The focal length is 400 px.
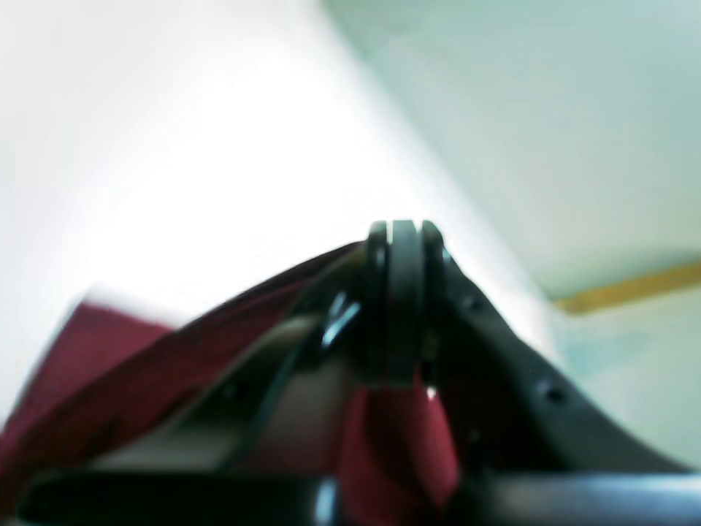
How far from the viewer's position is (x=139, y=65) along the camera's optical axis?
371 millimetres

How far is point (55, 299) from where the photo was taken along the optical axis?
0.904ft

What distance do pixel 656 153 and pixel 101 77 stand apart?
2.270ft

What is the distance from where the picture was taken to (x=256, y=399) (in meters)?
0.06

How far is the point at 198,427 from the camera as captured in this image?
0.06m

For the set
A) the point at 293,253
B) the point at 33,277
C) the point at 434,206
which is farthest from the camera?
the point at 434,206

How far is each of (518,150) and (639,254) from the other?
1.066 ft

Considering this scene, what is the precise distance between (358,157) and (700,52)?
17.77 inches

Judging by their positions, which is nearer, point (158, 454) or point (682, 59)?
point (158, 454)

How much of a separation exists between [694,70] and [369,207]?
0.46 meters

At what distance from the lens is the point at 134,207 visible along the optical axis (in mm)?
327

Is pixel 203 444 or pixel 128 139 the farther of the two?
pixel 128 139

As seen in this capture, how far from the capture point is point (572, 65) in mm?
509

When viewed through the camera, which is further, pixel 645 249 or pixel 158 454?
pixel 645 249

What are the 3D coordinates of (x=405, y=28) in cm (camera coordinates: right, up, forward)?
(8.0, 33.4, 56.3)

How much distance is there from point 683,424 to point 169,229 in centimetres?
86.7

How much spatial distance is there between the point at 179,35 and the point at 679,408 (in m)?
0.95

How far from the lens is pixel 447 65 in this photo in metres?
0.57

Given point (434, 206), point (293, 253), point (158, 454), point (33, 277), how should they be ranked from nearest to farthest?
point (158, 454) → point (33, 277) → point (293, 253) → point (434, 206)

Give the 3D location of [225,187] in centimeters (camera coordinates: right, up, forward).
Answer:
(-11.4, 7.0, 38.5)

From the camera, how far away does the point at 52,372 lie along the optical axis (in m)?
0.26

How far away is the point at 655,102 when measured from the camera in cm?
50.3

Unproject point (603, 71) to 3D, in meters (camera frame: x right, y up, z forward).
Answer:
(0.343, 0.260, 0.501)
